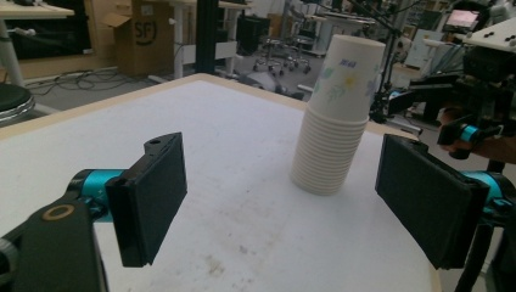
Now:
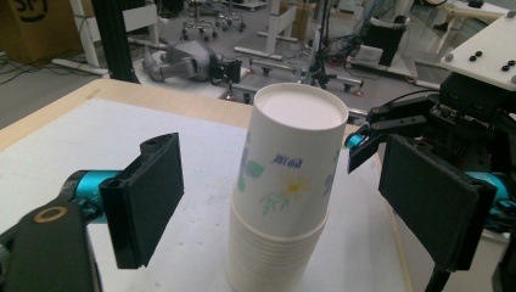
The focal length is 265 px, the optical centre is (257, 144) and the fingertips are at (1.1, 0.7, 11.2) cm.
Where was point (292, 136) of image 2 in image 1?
[351, 48]
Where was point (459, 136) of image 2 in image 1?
[476, 96]
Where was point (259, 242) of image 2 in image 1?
[321, 125]
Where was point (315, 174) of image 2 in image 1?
[363, 75]
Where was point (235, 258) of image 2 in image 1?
[301, 148]
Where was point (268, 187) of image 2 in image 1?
[333, 83]
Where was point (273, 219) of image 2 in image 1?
[333, 105]
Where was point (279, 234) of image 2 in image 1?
[335, 117]
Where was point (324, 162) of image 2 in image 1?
[369, 68]
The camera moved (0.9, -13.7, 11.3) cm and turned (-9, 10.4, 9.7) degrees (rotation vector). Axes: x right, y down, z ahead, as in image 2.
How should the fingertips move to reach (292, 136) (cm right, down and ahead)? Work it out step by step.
Same point in image 1: (351, 48)
Lens distortion: small
Without the rotation = (351, 48) rotated by (9, -10.4, -9.7) degrees = (283, -8)
Parallax in y = -8 − 136 = -144 px
Pixels from centre = -8 − 144 = -152 px
Depth = (focal length × move down − pixels from centre × move ahead) ÷ parallax = (265 × (-13.7) − (-152) × 11.3) ÷ (-144) = (-3630.5 − (-1717.6)) ÷ (-144) = -1912.9 ÷ (-144) = 13.3 cm
Right of the camera = (x − centre x) × depth ÷ focal length = (292 − 257) × 13.3 ÷ 265 = 1.8 cm
Down from the camera = (y − centre y) × depth ÷ focal length = (136 − 144) × 13.3 ÷ 265 = -0.4 cm
From the fingertips = (right, down, depth) − fingertips = (1.8, -0.4, 13.3) − (1.1, 0.7, 11.2) = (0.7, -1.1, 2.1) cm
Between the fingers? no
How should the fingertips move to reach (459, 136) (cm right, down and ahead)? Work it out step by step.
Same point in image 1: (476, 96)
Lens distortion: small
Without the rotation = (476, 96) rotated by (9, -10.4, -9.7) degrees = (400, 30)
Parallax in y = 30 − 136 = -106 px
Pixels from centre = 30 − 144 = -114 px
Depth = (focal length × move down − pixels from centre × move ahead) ÷ parallax = (265 × (-13.7) − (-114) × 11.3) ÷ (-106) = (-3630.5 − (-1288.2)) ÷ (-106) = -2342.3 ÷ (-106) = 22.1 cm
Right of the camera ≈ 17.1 cm
Down from the camera ≈ -0.7 cm
From the fingertips = (right, down, depth) − fingertips = (17.1, -0.7, 22.1) − (1.1, 0.7, 11.2) = (16.0, -1.4, 10.9) cm
Between the fingers? no
